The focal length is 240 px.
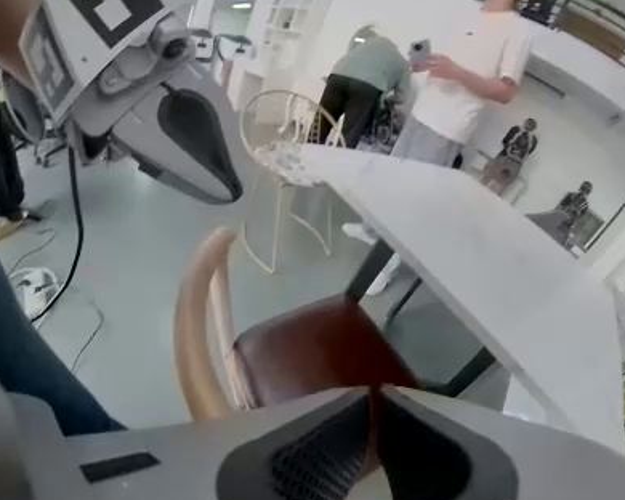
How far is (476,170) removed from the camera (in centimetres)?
358.0

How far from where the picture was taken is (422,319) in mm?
1158

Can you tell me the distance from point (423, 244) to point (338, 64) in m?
2.084

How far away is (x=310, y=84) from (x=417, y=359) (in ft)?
10.534

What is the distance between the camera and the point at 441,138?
94.6 cm

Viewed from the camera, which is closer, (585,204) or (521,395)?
(521,395)

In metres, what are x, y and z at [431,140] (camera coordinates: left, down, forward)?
(-0.525, -0.523, 0.977)

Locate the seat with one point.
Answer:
(318,346)

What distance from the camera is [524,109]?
272.2 cm

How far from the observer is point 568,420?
112mm

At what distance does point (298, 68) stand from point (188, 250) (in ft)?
9.863

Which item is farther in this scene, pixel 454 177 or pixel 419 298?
pixel 419 298

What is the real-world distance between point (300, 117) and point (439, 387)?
10.473 feet

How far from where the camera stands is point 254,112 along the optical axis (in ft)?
10.698

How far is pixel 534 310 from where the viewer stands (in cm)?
23.4

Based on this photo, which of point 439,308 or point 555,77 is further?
point 555,77

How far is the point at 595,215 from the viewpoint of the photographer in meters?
2.305

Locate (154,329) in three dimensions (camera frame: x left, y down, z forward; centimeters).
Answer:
(60.9, 28.3, 85.7)
